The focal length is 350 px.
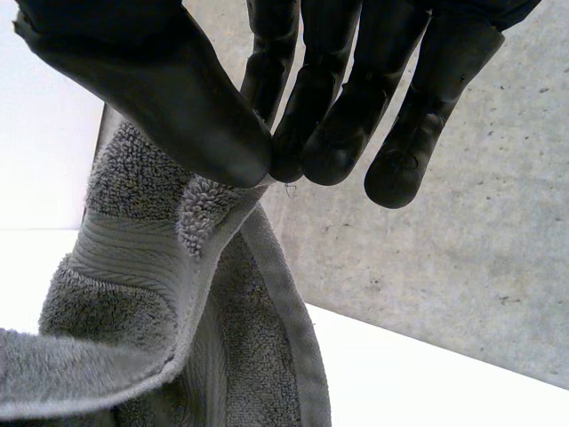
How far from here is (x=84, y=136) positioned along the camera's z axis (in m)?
0.897

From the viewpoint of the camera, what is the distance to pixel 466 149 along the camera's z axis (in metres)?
0.592

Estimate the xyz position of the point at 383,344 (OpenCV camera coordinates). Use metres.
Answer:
(0.162, 0.212, 0.552)

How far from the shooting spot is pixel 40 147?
0.807 metres

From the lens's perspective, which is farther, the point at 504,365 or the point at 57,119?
the point at 57,119

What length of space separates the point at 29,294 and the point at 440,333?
662mm

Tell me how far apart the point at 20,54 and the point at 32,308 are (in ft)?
1.853

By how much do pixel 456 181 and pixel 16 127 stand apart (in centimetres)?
90.0

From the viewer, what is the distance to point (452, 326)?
23.08 inches

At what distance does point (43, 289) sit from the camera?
1.817ft

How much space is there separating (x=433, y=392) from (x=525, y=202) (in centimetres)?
33.7

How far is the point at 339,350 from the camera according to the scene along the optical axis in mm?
501

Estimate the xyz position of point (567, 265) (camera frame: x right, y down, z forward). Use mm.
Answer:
(436, 84, 527)

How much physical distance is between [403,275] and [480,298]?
0.125m

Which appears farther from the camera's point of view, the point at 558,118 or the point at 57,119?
the point at 57,119

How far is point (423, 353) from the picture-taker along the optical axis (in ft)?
1.806

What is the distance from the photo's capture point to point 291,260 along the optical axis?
710mm

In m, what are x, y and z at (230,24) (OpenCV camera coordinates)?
(-0.116, -0.428, 0.800)

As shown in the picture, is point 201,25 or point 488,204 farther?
point 201,25

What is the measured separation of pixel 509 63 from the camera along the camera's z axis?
0.572m
